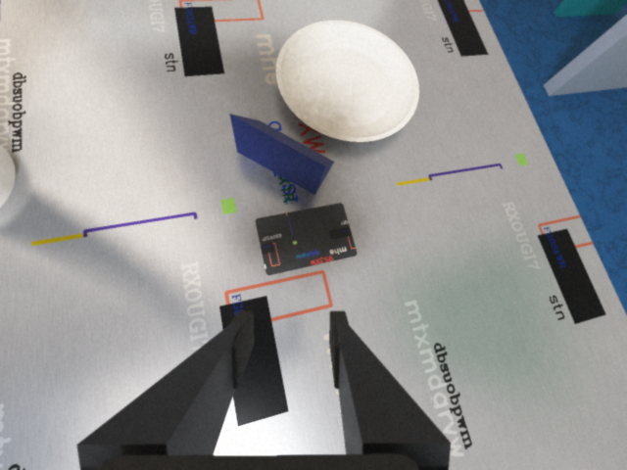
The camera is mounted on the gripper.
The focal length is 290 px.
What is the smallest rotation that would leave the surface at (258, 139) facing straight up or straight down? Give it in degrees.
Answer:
90
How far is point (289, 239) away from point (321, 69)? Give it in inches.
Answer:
8
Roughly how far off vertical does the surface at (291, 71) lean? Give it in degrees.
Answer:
65
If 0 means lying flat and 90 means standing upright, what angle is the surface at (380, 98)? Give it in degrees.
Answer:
0
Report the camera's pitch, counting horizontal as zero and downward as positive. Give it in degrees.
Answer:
72
